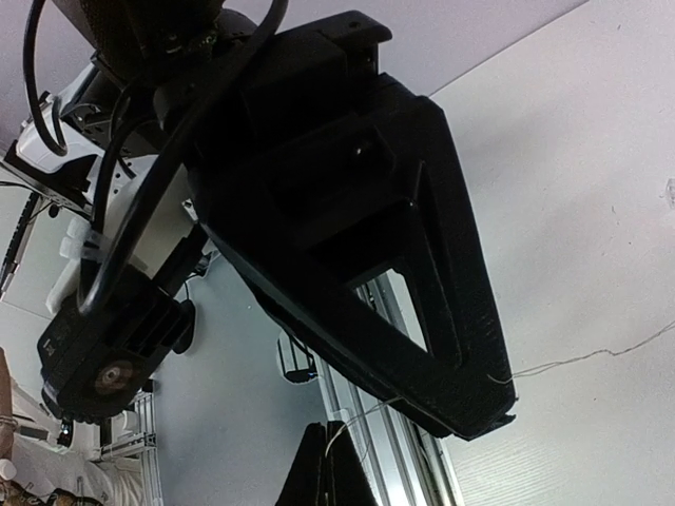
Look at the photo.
The camera is separated from pixel (338, 58) by 8cm.
Pixel (244, 387) is more remote from the camera than the table at (591, 432) by 27cm.
Looking at pixel (525, 234) and pixel (468, 74), the one further back is pixel (468, 74).
Pixel (321, 292) sits 8cm from the camera.
From where the picture was taken, pixel (458, 367) is about 8cm away.
The camera is separated from pixel (271, 90) by 8cm.
